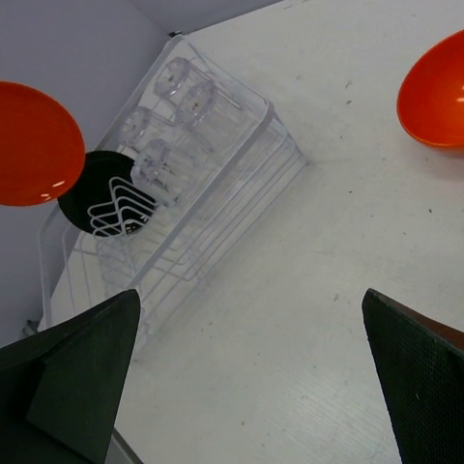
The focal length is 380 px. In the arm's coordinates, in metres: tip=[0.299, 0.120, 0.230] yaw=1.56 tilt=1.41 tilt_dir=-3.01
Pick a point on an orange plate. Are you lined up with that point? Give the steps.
Orange plate: pixel (24, 140)
Where the gripper would land if lowered vertically: (427, 358)
Gap right in the image ≈ -0.330 m
Gap up in the image ≈ 0.248 m
Image right, in the arm's axes = (cos(yaw), sin(yaw)) = (cos(1.56), sin(1.56)) = (0.011, 1.000)
Image up, in the arm's axes = (-sin(yaw), cos(yaw)) = (-1.000, 0.011)
Move = gap right × image right + gap up × image up = -0.330 × (0.011, 1.000) + 0.248 × (-1.000, 0.011) = (-0.252, -0.327) m
New position = tip + move = (0.299, 0.120) + (-0.252, -0.327) = (0.047, -0.207) m
Distance to move = √((-0.252)² + (-0.327)²) = 0.413 m
Lined up (within 0.02 m)? 0.413 ≥ 0.02, so no
